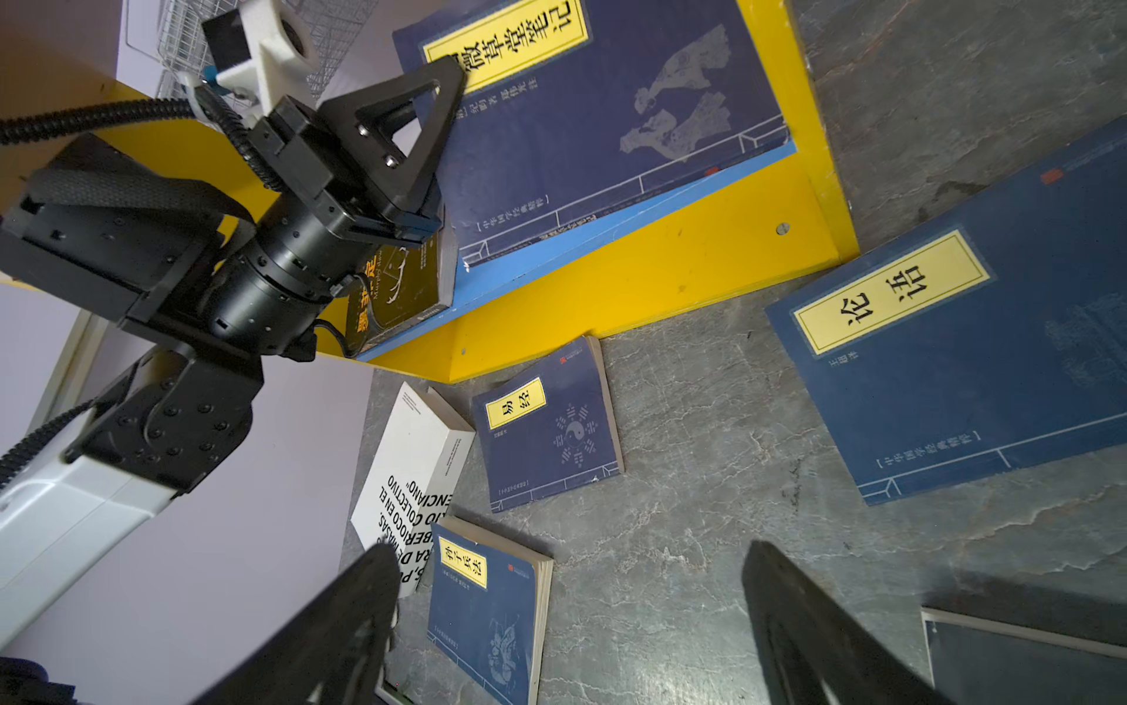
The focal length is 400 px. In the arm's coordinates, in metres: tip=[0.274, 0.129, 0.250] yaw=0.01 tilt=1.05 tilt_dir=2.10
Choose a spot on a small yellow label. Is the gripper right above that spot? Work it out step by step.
Small yellow label: pixel (941, 270)
Where the gripper would land: (806, 530)
Offset right in the picture ≈ 0.103 m
Offset up in the picture ≈ 0.132 m
Picture right, in the arm's axes = (cos(yaw), sin(yaw)) = (cos(0.01), sin(0.01)) = (1.000, 0.010)
Picture up, in the arm's axes = (-sin(yaw), cos(yaw)) = (-0.010, 1.000)
Move = offset right * picture right + offset up * picture up = 0.103 * (1.000, 0.010) + 0.132 * (-0.010, 1.000) = (0.102, 0.133) m
Target = tip + move = (0.274, 0.129) + (0.102, 0.133) = (0.376, 0.262) m
Distance to move = sqrt(0.102^2 + 0.133^2) = 0.168 m
Lined up (within 0.02 m)? 0.168 >= 0.02, so no
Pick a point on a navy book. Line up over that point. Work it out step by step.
Navy book: pixel (957, 343)
Where the gripper would land: (806, 530)
Offset right in the picture ≈ 0.100 m
Offset up in the picture ≈ 0.093 m
Picture right, in the arm's axes = (cos(yaw), sin(yaw)) = (cos(0.01), sin(0.01)) = (1.000, 0.010)
Picture up, in the arm's axes = (-sin(yaw), cos(yaw)) = (-0.010, 1.000)
Move = offset right * picture right + offset up * picture up = 0.100 * (1.000, 0.010) + 0.093 * (-0.010, 1.000) = (0.099, 0.094) m
Target = tip + move = (0.274, 0.129) + (0.099, 0.094) = (0.373, 0.223) m
Distance to move = sqrt(0.099^2 + 0.094^2) = 0.137 m
Lined up already (within 0.02 m)? 0.137 >= 0.02, so no
